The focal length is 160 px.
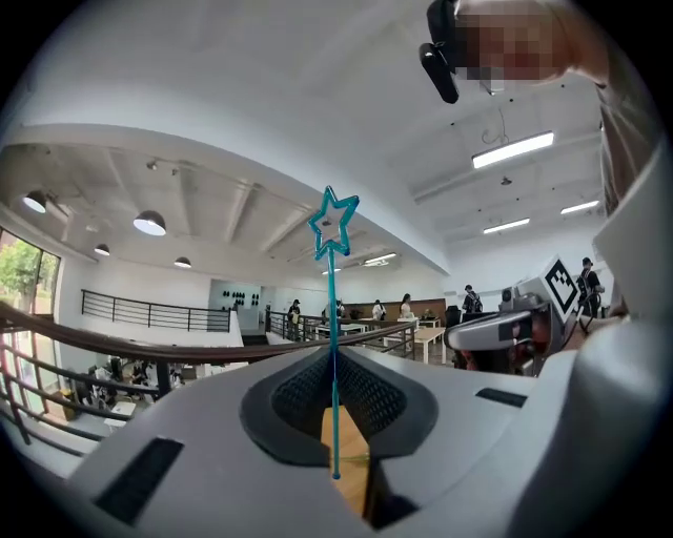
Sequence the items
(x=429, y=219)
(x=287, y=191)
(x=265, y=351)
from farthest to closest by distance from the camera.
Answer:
(x=429, y=219), (x=287, y=191), (x=265, y=351)

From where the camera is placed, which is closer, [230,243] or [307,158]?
[307,158]

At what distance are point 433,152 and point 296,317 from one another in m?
5.071

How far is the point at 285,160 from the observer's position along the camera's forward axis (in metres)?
1.015

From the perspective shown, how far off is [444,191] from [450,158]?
71.5 centimetres

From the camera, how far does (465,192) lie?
2.586 metres

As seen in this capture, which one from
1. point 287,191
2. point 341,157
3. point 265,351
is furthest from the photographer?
point 341,157

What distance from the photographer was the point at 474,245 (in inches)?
151.64

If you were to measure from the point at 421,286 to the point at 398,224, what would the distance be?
3687 mm

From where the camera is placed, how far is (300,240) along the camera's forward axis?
5317 millimetres

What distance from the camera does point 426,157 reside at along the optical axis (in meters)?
2.102

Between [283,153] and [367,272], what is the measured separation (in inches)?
219.07

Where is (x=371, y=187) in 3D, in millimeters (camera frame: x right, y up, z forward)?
(465, 1014, 1820)

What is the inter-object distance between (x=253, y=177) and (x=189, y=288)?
18.932 ft

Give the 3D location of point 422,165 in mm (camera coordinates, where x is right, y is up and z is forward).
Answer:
(1539, 1816, 2282)

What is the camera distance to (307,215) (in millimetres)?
3794

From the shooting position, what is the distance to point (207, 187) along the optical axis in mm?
2776

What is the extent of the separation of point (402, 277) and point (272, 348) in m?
5.347

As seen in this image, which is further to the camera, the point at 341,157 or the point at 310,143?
the point at 341,157

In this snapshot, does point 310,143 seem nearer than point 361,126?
Yes

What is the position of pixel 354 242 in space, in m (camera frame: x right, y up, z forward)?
(0.668, 0.868, 5.087)

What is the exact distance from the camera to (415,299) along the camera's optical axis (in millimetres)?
5024

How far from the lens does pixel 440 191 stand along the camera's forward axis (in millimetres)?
2622
